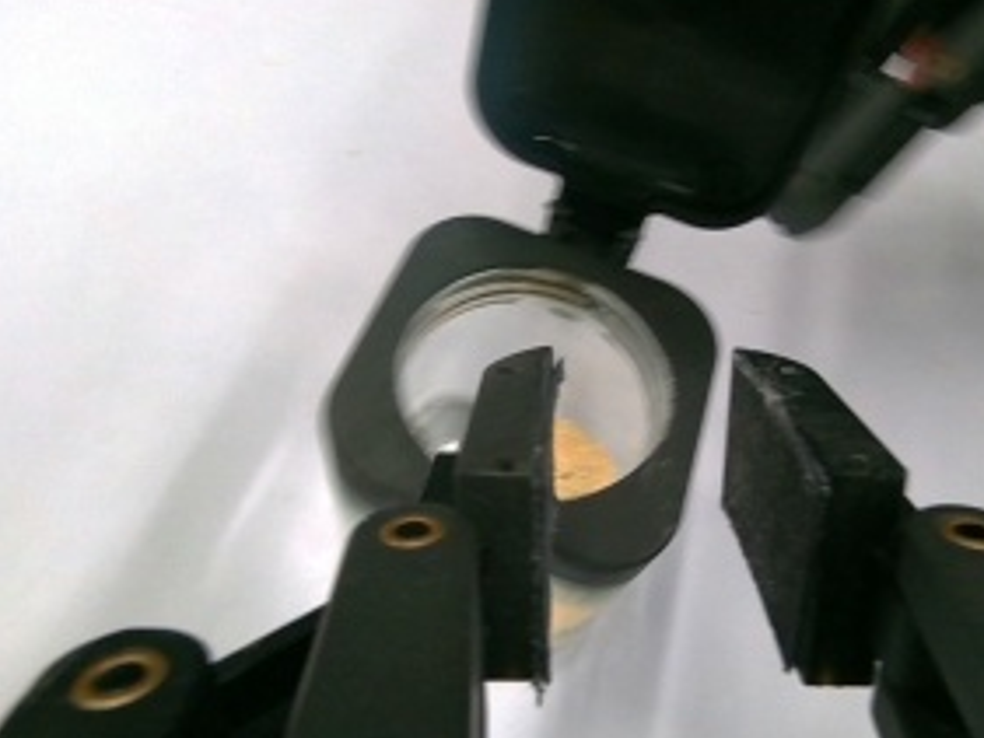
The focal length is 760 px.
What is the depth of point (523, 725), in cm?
20.2
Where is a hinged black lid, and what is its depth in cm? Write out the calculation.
Pixel: (656, 82)
Opposite edges: (481, 104), (817, 104)
Span in pixels = 817 - 481 = 336 px
Actual span: about 7.1 cm
Depth = focal length * actual span / span in pixels = 760 * 7.1 / 336 = 16.1 cm
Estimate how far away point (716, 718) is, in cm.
21.4
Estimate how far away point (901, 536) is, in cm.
7.5
